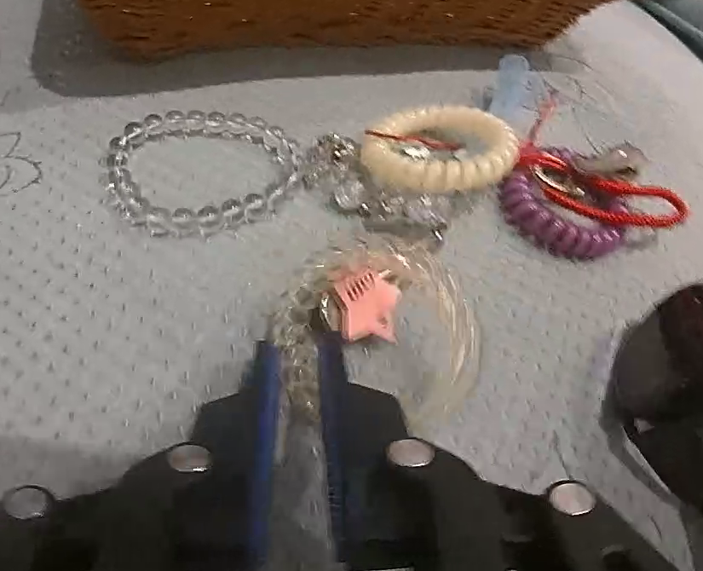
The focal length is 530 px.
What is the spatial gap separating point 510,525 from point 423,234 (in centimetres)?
10.9

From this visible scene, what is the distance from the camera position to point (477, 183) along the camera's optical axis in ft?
0.534

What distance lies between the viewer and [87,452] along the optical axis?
0.111m

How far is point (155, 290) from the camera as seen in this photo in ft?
0.456

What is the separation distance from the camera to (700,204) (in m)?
0.215

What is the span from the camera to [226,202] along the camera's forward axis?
0.160 m

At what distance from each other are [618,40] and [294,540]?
0.367m

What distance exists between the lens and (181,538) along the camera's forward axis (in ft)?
0.218

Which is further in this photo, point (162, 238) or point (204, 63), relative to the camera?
point (204, 63)

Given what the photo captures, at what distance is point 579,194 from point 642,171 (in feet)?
0.209

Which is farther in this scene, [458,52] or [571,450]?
[458,52]

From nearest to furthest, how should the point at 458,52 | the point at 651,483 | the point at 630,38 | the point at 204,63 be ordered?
1. the point at 651,483
2. the point at 204,63
3. the point at 458,52
4. the point at 630,38

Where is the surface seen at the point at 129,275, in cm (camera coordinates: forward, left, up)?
(14.0, 6.3, 0.2)

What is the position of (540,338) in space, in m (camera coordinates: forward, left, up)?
(0.155, -0.059, -0.017)

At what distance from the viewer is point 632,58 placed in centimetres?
29.8

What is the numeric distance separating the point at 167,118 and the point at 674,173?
237 millimetres

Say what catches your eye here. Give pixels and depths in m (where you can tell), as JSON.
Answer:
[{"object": "pink star clip", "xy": [369, 308], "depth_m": 0.138}, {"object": "wicker basket", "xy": [301, 4], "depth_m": 0.185}, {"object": "clear bead string", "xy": [301, 337]}]

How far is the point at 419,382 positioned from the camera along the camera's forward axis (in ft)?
0.459
